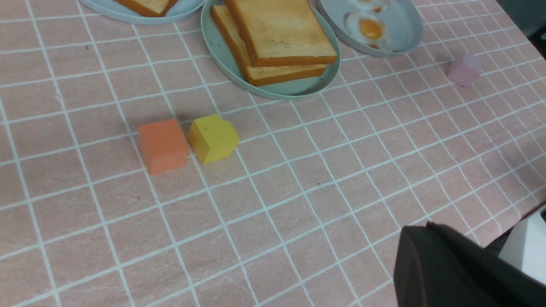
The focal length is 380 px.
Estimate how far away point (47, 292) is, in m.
0.297
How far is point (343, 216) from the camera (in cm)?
42.3
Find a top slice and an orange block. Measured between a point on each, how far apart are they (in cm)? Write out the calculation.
Top slice: at (281, 33), depth ≈ 45.9 cm
Orange block: at (164, 147), depth ≈ 34.8 cm
Gap across the image ≈ 17.6 cm
Depth gap = 45.9 - 34.8 = 11.1 cm
Distance = √(gap across the image² + depth gap²) = √(17.6² + 11.1²) = 20.8 cm
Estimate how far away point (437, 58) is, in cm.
62.7
